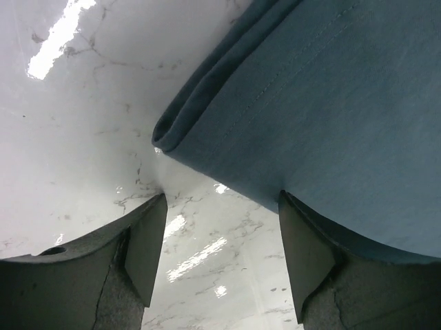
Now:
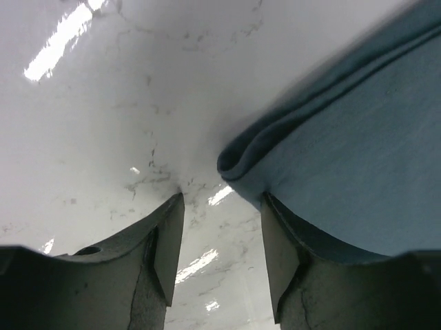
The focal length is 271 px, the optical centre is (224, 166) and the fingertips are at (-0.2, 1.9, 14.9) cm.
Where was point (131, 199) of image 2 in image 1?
[121, 212]
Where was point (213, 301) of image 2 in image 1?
[211, 299]
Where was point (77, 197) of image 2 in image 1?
[70, 213]
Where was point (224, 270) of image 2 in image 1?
[219, 271]
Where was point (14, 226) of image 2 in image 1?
[14, 240]
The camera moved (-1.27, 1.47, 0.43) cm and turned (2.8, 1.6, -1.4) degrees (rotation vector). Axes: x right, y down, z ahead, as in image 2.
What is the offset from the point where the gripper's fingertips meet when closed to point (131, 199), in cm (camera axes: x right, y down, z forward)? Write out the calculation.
Match in image 1: (121, 212)
Lens distortion: small
With the camera's turn undone = (121, 212) rotated by (-2.8, -1.6, 1.4) degrees = (110, 224)
Disparity in y = 224 - 199 = 25 px
Pixels from centre = 224 - 166 = 58 px
Depth = (focal length * move down - pixels from centre * move ahead) / disparity = (271 * 1.47 - 58 * 0.43) / 25 = (398.37 - 24.94) / 25 = 373.43 / 25 = 14.9 cm
Right of the camera = (x - centre x) * depth / focal length = (131 - 224) * 14.9 / 271 = -5.1 cm
Down from the camera = (y - centre y) * depth / focal length = (199 - 166) * 14.9 / 271 = 1.8 cm
From the fingertips = (right, down, depth) - fingertips = (-5.1, 1.8, 14.9) - (-0.2, 1.9, 14.9) = (-4.9, -0.1, 0.0) cm
Would closing now pinch that exact spot? maybe
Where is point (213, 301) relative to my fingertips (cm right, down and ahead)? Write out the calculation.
Match in image 1: (211, 299)
Lens distortion: small
With the camera's turn undone = (211, 299) rotated by (-2.8, -1.6, 1.4) degrees = (199, 316)
Disparity in y = 316 - 301 = 15 px
Pixels from centre = 316 - 166 = 150 px
Depth = (focal length * move down - pixels from centre * move ahead) / disparity = (271 * 1.47 - 150 * 0.43) / 15 = (398.37 - 64.5) / 15 = 333.87 / 15 = 22.3 cm
Right of the camera ≈ -0.9 cm
Down from the camera ≈ 11.3 cm
From the fingertips = (right, down, depth) - fingertips = (-0.9, 11.3, 22.3) - (-0.2, 1.9, 14.9) = (-0.7, 9.4, 7.4) cm
Would closing now pinch that exact spot? no
